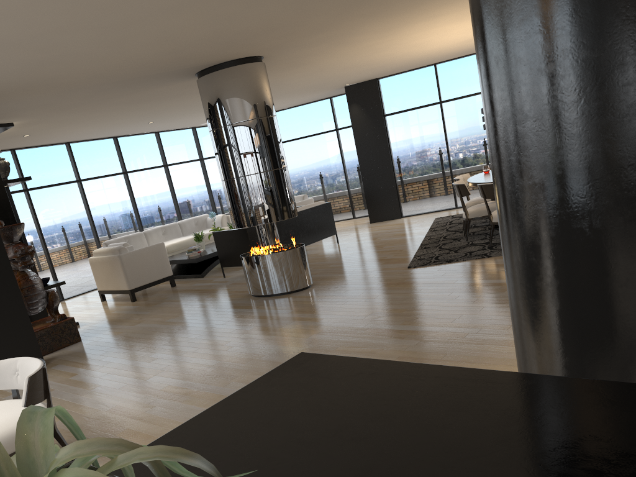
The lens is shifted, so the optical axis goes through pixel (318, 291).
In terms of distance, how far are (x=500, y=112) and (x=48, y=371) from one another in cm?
527

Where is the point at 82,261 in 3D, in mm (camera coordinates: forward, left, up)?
(10294, 4425, 561)

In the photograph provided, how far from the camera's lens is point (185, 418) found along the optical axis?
3.75 meters

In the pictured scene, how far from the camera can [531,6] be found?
1.62m

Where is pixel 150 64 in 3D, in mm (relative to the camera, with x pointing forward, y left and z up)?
(5464, 1668, 2253)

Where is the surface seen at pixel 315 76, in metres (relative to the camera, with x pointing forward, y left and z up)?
(8.56, 0.03, 3.36)

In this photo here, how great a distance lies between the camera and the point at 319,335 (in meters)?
4.90

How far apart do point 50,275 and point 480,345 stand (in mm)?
8454

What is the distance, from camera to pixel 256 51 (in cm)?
589

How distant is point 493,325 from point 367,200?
7.29 meters

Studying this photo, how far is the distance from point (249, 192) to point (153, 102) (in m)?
2.52

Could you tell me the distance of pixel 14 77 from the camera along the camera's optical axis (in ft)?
15.8

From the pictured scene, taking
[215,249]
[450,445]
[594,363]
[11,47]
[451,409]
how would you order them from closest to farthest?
1. [450,445]
2. [451,409]
3. [594,363]
4. [11,47]
5. [215,249]

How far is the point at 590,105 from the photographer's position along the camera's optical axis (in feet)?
5.36

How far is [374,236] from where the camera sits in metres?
9.64

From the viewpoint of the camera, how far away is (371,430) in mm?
885

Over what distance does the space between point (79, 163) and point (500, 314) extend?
872cm

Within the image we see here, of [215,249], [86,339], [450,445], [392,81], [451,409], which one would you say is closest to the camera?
[450,445]

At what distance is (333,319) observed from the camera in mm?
5280

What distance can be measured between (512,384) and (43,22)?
12.9 ft

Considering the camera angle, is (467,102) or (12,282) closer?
(12,282)

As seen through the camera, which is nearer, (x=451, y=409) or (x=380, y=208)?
(x=451, y=409)
